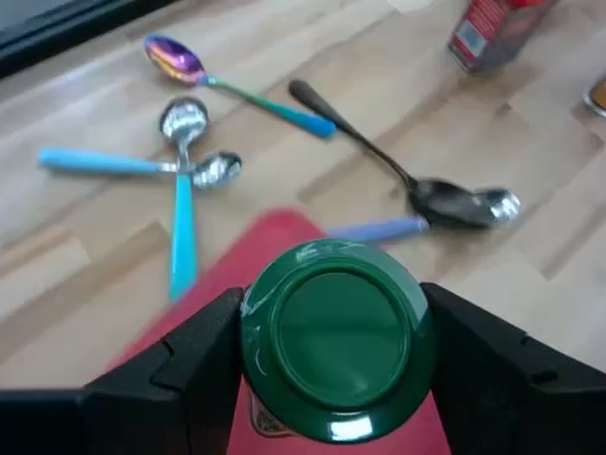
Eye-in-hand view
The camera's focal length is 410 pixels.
Operator: How much depth separates the point at (x=32, y=243) from the point at (x=179, y=54) in cm? Reply in plain English.
Robot: Around 6.2 cm, I think.
Operator: depth from camera for the point at (x=534, y=218)
(in cm) Reply in plain English.
Robot: 33.9 cm or so.
Operator: Quick one: depth of the green lid at (x=338, y=331) in cm? Reply in plain English.
Robot: 8.8 cm.
Operator: At what distance from the camera does the point at (x=243, y=180) appear in cm? Reply in plain English.
Robot: Around 32.1 cm.
Operator: Guess how far the point at (x=583, y=359) is from the lens. (in cm) Reply in plain English.
Robot: I'd estimate 29.6 cm.
Operator: Tell me how far into the scene the point at (x=89, y=281) sits, measured from the camera. (in cm) Reply in plain English.
Robot: 27.6 cm or so.
Operator: Tell me the distance between the camera and the point at (x=530, y=39). (in cm) Reply in plain English.
Robot: The point at (x=530, y=39) sits about 42.3 cm away.
